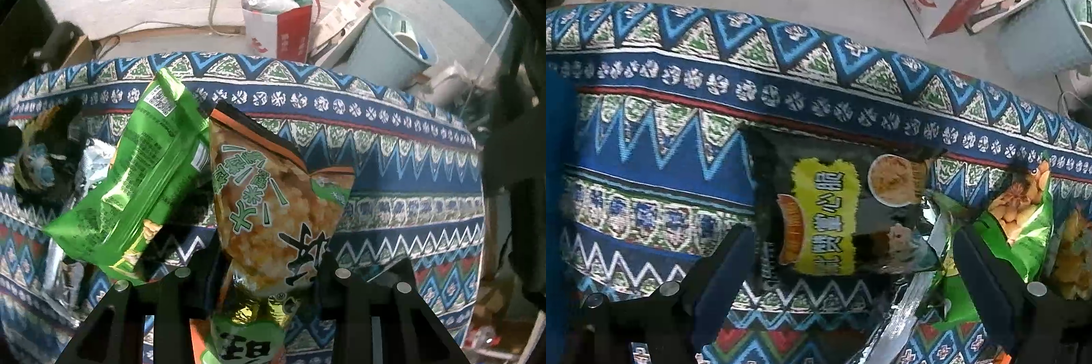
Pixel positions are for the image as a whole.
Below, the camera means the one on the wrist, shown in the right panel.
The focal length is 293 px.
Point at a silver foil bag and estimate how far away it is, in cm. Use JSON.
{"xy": [892, 333], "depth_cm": 14.7}
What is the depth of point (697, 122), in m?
0.140
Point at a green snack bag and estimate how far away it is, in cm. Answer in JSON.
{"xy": [1020, 223], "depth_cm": 15.5}
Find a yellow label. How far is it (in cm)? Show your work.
Position in the image: (826, 213)
Endpoints: (826, 163), (827, 275)
Apparent size = √((827 - 826)² + (275 - 163)²) = 112 px
Real size ≈ 5.2 cm
Depth = focal length · real size / apparent size = 293 · 5.2 / 112 = 13.6 cm
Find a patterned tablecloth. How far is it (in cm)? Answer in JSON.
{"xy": [673, 123], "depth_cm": 13.4}
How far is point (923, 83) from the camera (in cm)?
17.3
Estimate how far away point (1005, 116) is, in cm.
19.4
